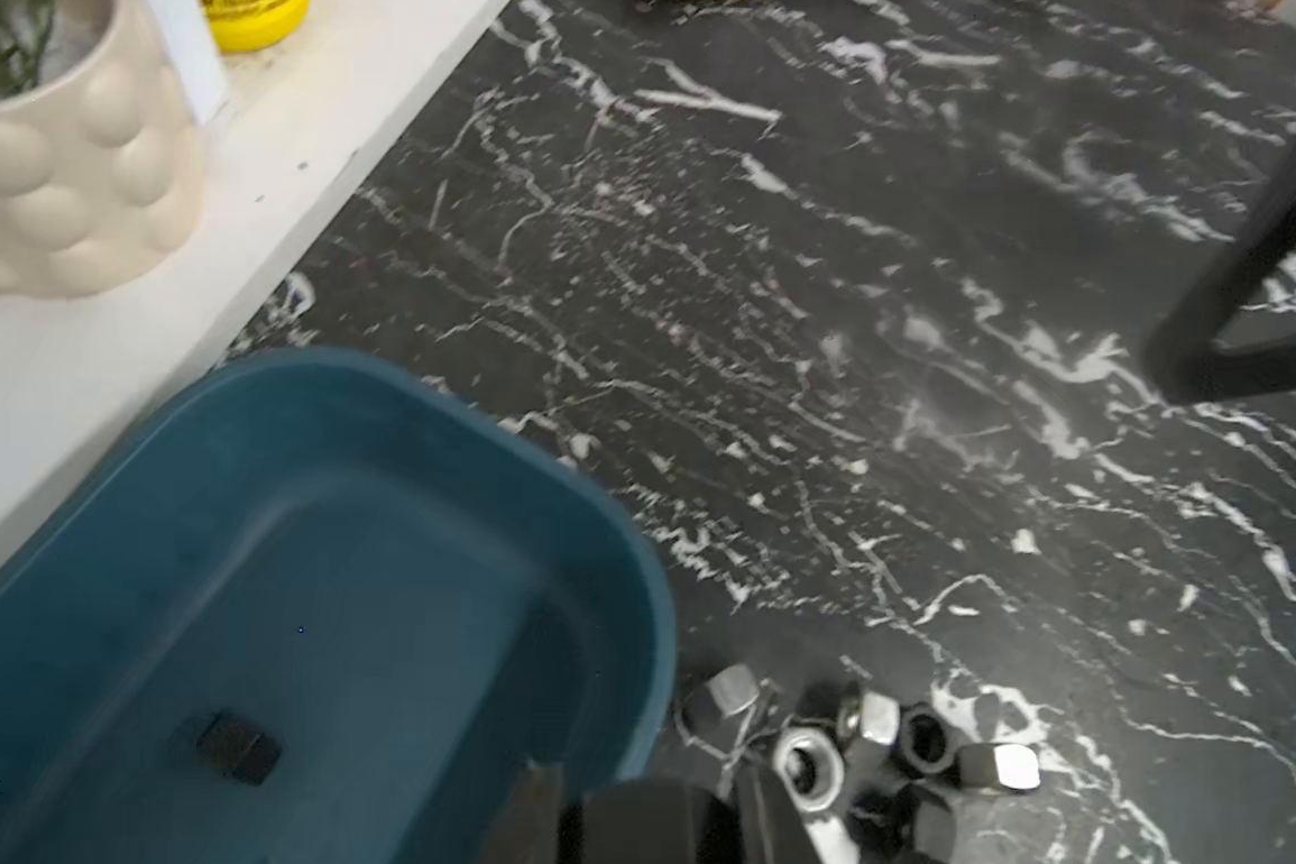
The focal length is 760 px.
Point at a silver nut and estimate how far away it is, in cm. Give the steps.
Location: (994, 768)
Endpoints: (956, 768), (1039, 768)
Span in the image = 1039 − 956 = 83 px
True span ≈ 2.6 cm
Distance from the camera = focal length × true span ÷ span in the image = 760 × 2.6 ÷ 83 = 23.8 cm
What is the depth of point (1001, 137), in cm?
43.2
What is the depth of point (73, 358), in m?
0.273
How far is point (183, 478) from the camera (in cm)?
22.8
